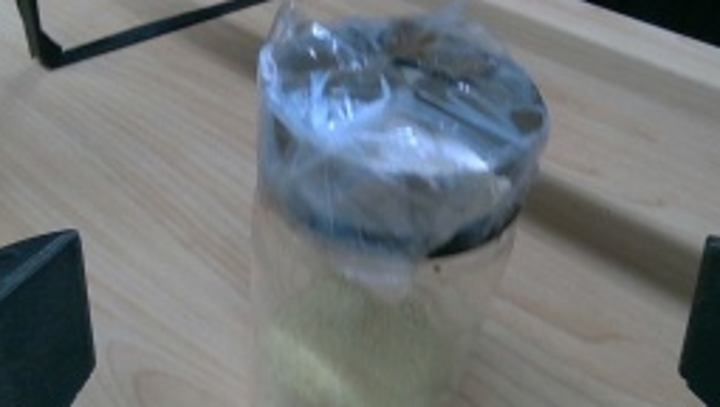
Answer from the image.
> What distance is the jar at (x=382, y=252) from the camera at? Reply in plain English.
105mm, roughly.
> What distance is pixel (x=9, y=196) from the camera at? Reply in plain English.
234mm, roughly.
> What distance is pixel (x=21, y=66) from the camera at? Reply in plain English.
312mm, roughly.
> What distance is pixel (x=238, y=343) from the camera at? Reply in plain English.
195mm, roughly.
> What distance is pixel (x=453, y=258) from the camera at? Reply in plain English.
109mm, roughly.
